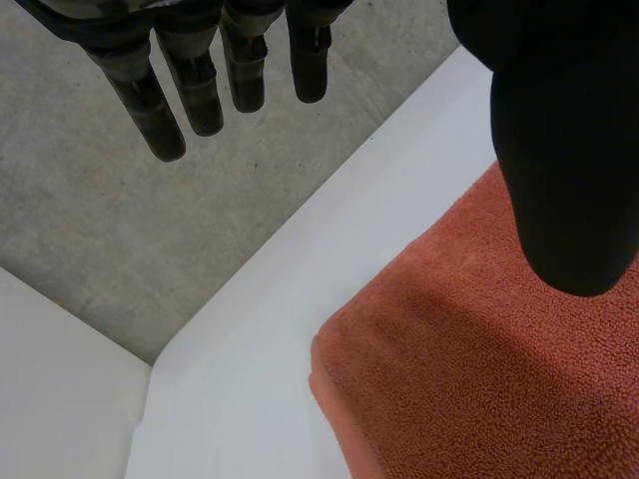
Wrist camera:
(1) Let me check the distance from pixel 236,402 to pixel 100,157. (Unit: cm)
Solution: 41.1 cm
(2) Where along the depth axis is pixel 312,295, counting from the camera? (Unit: cm)
Solution: 40.1 cm
(3) Camera distance of pixel 236,402? (Unit: cm)
Solution: 35.8 cm
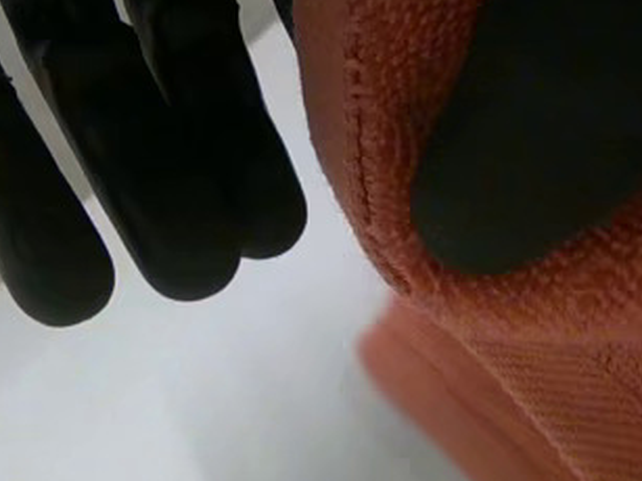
(4) Let me check the distance from pixel 36,408 to pixel 9,367. (Unit: cm)
Solution: 7.9 cm
(5) Where along the depth axis is pixel 168,390, counting from the camera? (Unit: cm)
Solution: 32.0 cm
(6) Camera distance of pixel 222,438? (Unit: cm)
Solution: 27.4 cm
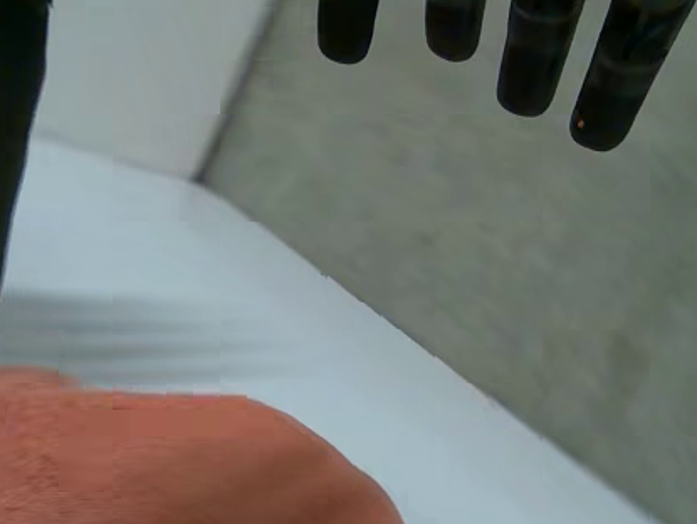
(7) Let me check the distance from pixel 180,199 to pixel 358,262. (Unit: cm)
Solution: 22.8 cm
(8) Where along the depth axis is pixel 639,501, counting from the camera? (Unit: cm)
Solution: 58.5 cm
(9) Camera distance of pixel 526,471? (Unit: cm)
Solution: 53.2 cm
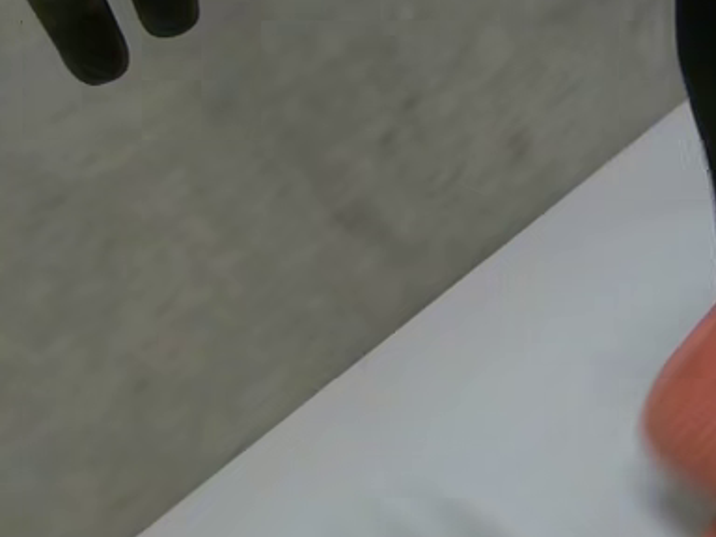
(10) Let me check the distance from pixel 599,92 to pixel 345,96. (Unit: cm)
Solution: 27.6 cm
(11) Where along the depth axis is pixel 599,92, counting from the camera? (Unit: cm)
Solution: 74.4 cm
(12) Camera distance of pixel 418,222? (Unit: cm)
Solution: 68.8 cm
